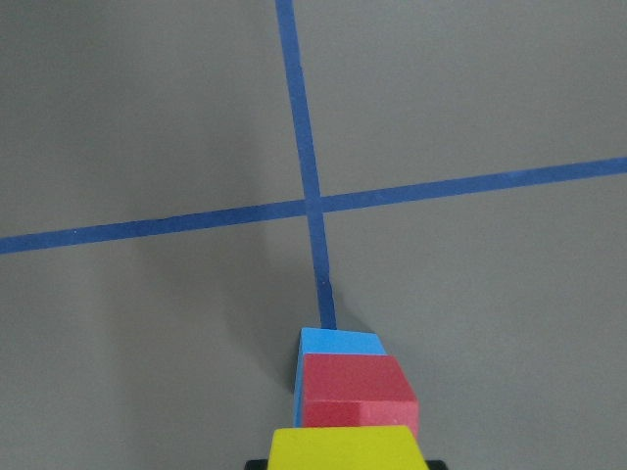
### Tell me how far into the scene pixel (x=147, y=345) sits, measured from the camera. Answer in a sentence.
The distance from the camera to pixel (x=147, y=345) is 294 mm.

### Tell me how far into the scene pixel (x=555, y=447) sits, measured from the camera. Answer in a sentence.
The distance from the camera to pixel (x=555, y=447) is 312 mm.

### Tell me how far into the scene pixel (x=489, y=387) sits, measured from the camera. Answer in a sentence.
The distance from the camera to pixel (x=489, y=387) is 305 mm.

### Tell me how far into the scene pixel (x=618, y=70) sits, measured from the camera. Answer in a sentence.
The distance from the camera to pixel (x=618, y=70) is 277 mm.

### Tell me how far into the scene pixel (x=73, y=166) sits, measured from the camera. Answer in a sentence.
The distance from the camera to pixel (x=73, y=166) is 276 mm.

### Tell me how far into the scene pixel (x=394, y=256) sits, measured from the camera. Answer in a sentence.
The distance from the camera to pixel (x=394, y=256) is 290 mm.

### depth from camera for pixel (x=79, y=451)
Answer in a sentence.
Seen from the camera, pixel (x=79, y=451) lies at a depth of 304 mm.

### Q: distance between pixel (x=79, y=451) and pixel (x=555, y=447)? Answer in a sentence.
Pixel (x=79, y=451) and pixel (x=555, y=447) are 324 mm apart.

